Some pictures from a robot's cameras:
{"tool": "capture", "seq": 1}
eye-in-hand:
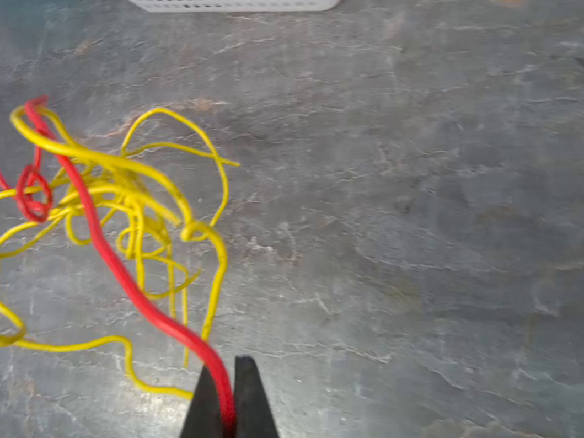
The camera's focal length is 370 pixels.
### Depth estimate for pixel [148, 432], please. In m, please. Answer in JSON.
{"estimate_m": 0.273}

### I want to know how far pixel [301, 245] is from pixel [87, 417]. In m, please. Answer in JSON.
{"estimate_m": 0.206}

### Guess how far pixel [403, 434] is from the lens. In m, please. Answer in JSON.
{"estimate_m": 0.251}

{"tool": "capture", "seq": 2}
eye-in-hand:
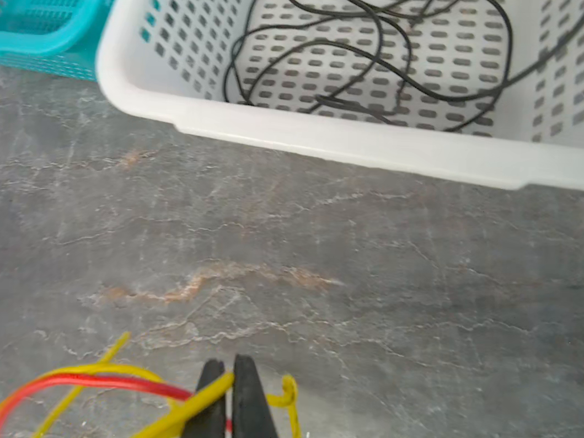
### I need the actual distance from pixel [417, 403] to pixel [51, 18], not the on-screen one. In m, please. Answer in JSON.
{"estimate_m": 0.436}

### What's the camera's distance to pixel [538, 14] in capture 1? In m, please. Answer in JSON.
{"estimate_m": 0.275}

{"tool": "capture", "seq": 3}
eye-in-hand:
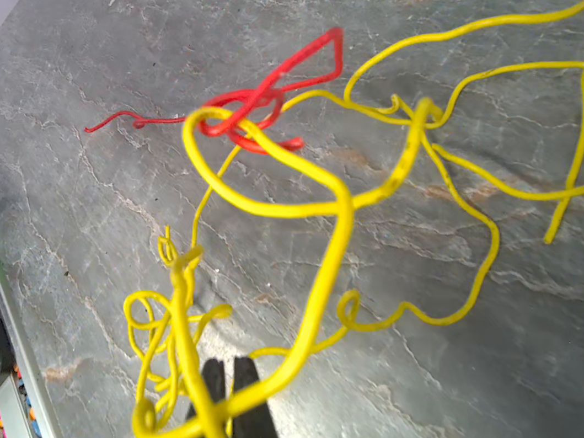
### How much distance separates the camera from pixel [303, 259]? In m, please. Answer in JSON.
{"estimate_m": 0.211}

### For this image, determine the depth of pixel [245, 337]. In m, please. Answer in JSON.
{"estimate_m": 0.213}

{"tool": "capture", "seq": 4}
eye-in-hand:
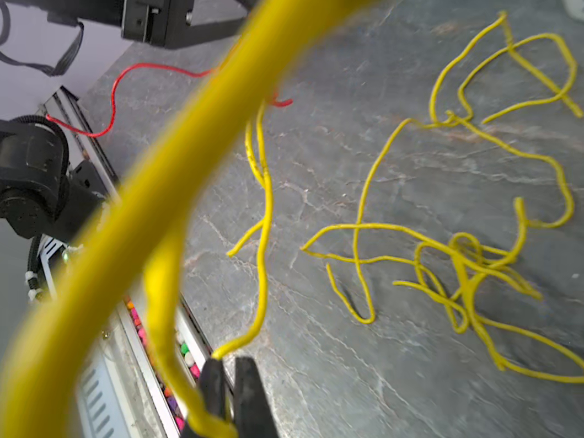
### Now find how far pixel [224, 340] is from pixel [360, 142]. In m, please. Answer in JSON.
{"estimate_m": 0.200}

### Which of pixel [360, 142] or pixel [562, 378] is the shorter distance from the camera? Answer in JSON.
{"estimate": "pixel [562, 378]"}

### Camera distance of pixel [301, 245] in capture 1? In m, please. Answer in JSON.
{"estimate_m": 0.276}

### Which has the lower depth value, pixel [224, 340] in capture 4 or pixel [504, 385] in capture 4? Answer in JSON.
{"estimate": "pixel [504, 385] in capture 4"}

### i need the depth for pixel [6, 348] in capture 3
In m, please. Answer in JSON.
{"estimate_m": 0.265}

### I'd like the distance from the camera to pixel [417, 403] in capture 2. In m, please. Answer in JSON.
{"estimate_m": 0.231}

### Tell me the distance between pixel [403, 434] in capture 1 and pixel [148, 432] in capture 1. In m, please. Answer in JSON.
{"estimate_m": 0.170}

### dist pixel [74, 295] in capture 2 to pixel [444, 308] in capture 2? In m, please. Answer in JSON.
{"estimate_m": 0.252}

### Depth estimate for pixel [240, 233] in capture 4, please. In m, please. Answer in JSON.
{"estimate_m": 0.353}

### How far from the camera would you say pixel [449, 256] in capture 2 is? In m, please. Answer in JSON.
{"estimate_m": 0.243}

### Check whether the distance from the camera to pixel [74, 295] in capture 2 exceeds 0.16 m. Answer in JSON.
{"estimate": true}

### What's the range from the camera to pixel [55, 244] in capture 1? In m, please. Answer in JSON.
{"estimate_m": 0.311}

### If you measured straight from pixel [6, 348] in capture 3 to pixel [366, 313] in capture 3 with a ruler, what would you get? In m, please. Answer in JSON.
{"estimate_m": 0.268}

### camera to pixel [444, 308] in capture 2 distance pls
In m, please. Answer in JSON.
{"estimate_m": 0.238}

